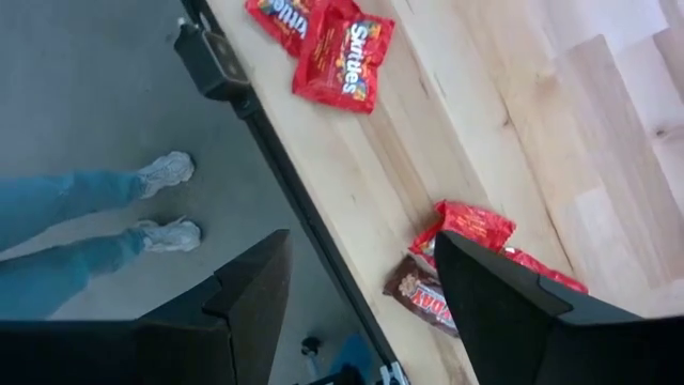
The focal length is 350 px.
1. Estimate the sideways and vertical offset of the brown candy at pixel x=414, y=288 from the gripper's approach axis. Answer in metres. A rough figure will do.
Right by 0.05m, down by 0.13m
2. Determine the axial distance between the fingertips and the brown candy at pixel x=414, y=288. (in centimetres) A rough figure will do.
16cm
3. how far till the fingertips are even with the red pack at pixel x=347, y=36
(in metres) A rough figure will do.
0.21m
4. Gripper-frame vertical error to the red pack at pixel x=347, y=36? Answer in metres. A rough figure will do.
Up by 0.07m
